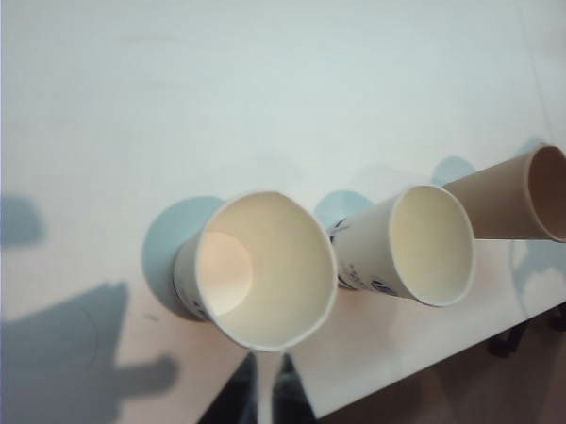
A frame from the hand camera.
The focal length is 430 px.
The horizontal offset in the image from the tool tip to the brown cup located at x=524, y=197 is 15.8cm right.
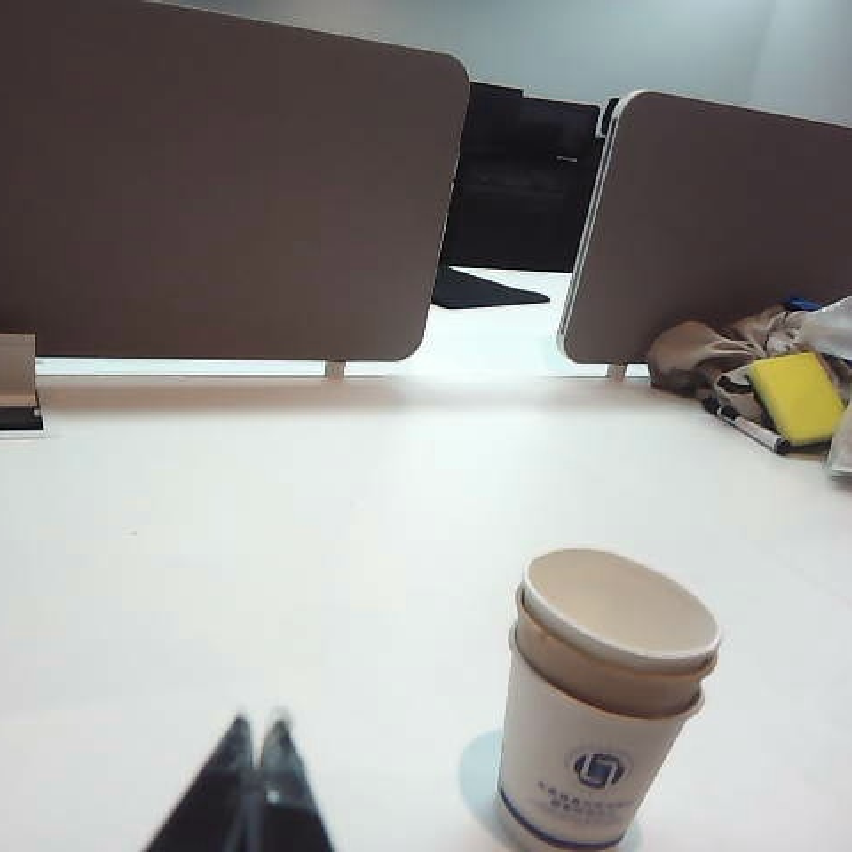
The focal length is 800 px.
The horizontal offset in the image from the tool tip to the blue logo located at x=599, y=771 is 10.6cm right.
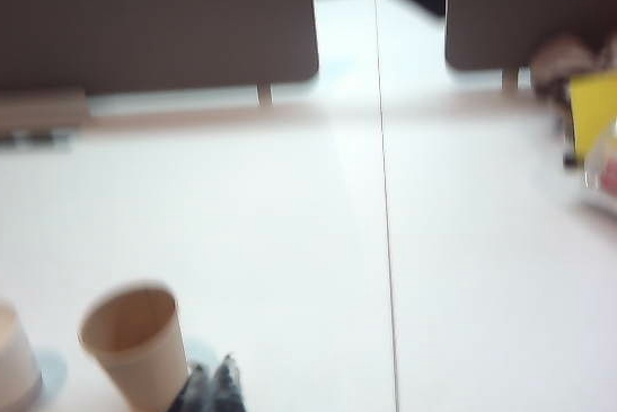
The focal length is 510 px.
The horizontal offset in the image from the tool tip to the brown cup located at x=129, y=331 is 10.9cm left.
